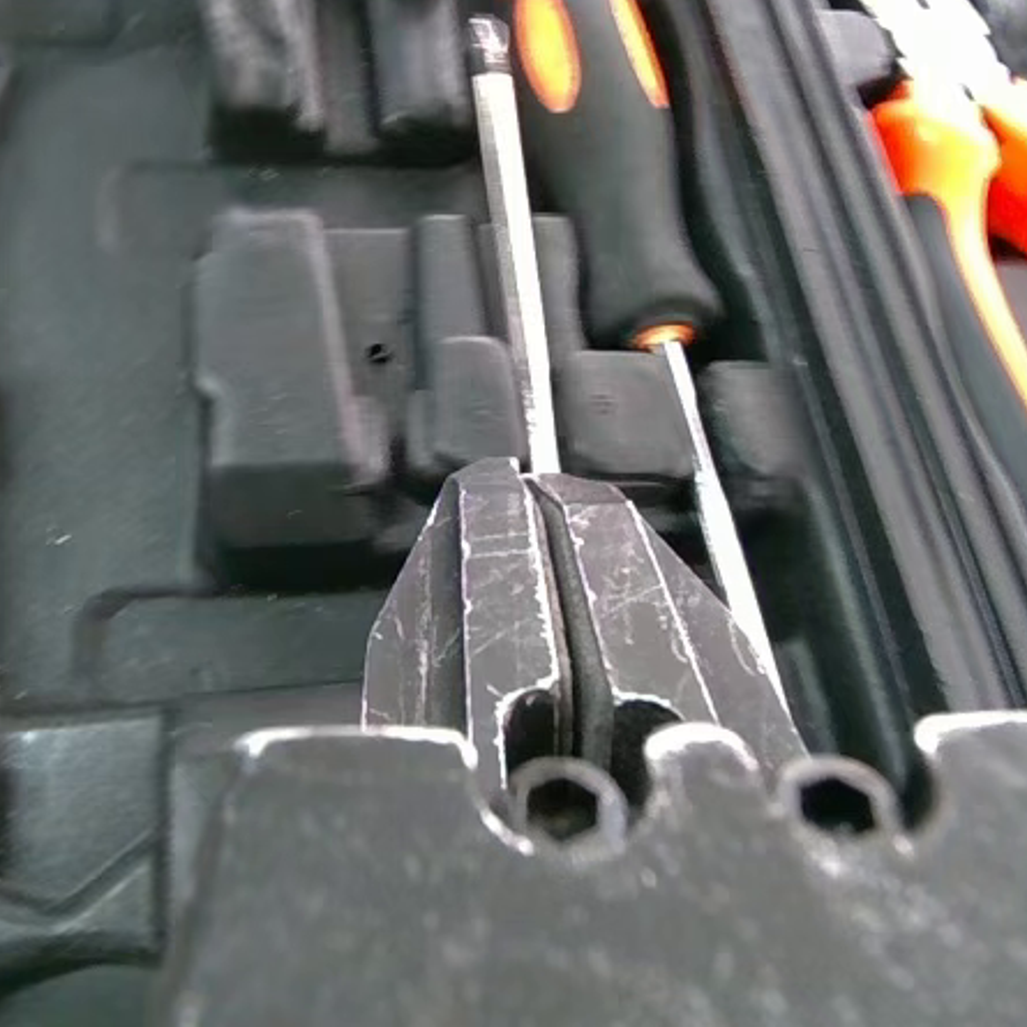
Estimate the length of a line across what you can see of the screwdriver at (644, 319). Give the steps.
Real span ≈ 2.1 cm
Endpoints: (589, 333), (719, 301)
Span in pixels = √((719 - 589)² + (333 - 301)²) = 134 px
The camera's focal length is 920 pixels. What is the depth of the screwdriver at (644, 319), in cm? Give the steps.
Distance = focal length × real span / span in pixels = 920 × 2.1 / 134 = 14.4 cm
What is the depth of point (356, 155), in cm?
15.5
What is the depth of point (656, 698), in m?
0.06
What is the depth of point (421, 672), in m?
0.07
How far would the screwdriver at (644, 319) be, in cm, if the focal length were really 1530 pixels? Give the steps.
Distance = focal length × real span / span in pixels = 1530 × 2.1 / 134 = 24.0 cm
